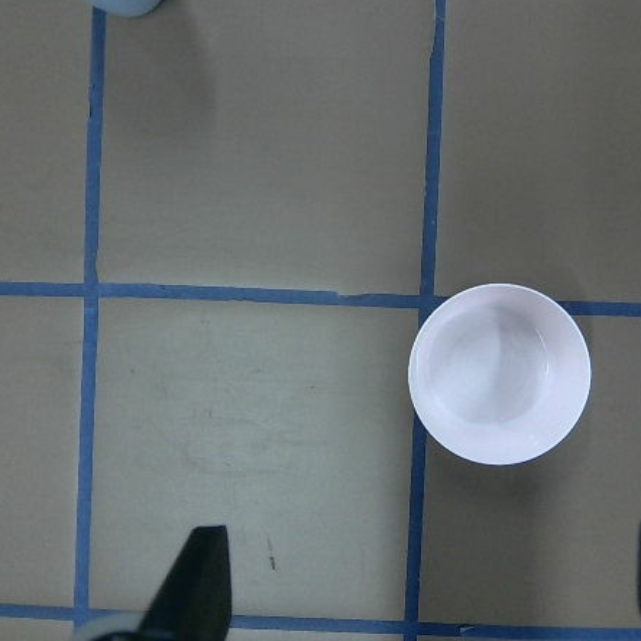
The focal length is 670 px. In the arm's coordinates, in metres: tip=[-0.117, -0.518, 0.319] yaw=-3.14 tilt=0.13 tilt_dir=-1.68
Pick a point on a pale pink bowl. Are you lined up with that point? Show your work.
Pale pink bowl: at (499, 375)
Spot straight below the gripper: (392, 384)
Error right in the picture ≈ 0.076 m
Error up in the picture ≈ 0.005 m
Picture right, in the arm's axes = (cos(yaw), sin(yaw)) = (cos(-3.14), sin(-3.14)) = (-1.000, -0.002)
Picture up, in the arm's axes = (-sin(yaw), cos(yaw)) = (0.002, -1.000)
Move = error right × picture right + error up × picture up = 0.076 × (-1.000, -0.002) + 0.005 × (0.002, -1.000) = (-0.076, -0.005) m
Target = tip + move = (-0.117, -0.518) + (-0.076, -0.005) = (-0.193, -0.523) m
Length of the move = √((-0.076)² + (-0.005)²) = 0.076 m
Lined up (within 0.02 m)? 0.076 ≥ 0.02, so no
